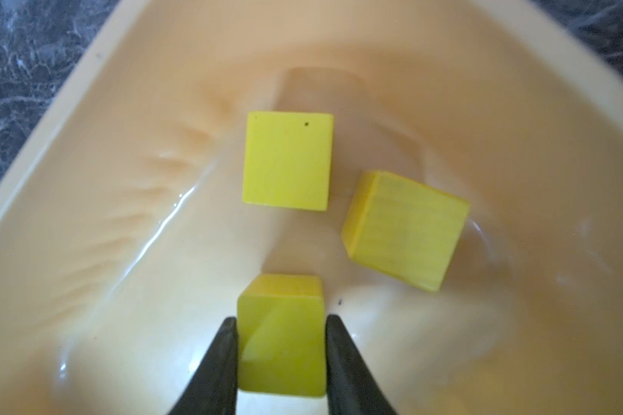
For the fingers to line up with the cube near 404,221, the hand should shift 3.8 cm right.
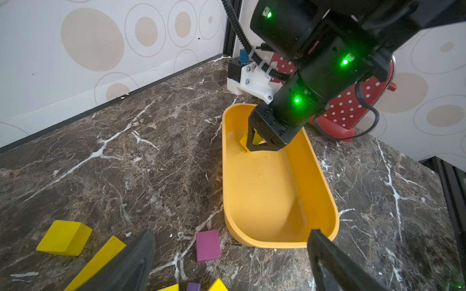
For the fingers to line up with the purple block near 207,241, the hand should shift 3.0 cm left.
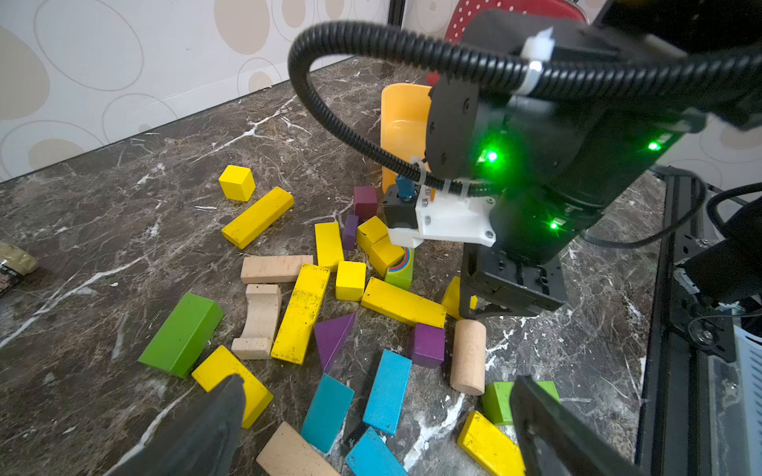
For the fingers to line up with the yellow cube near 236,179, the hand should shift 17.9 cm left.
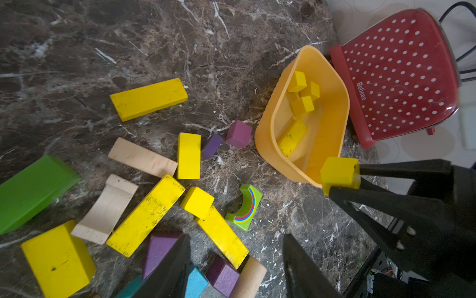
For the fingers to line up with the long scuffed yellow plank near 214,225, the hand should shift 3.1 cm left.
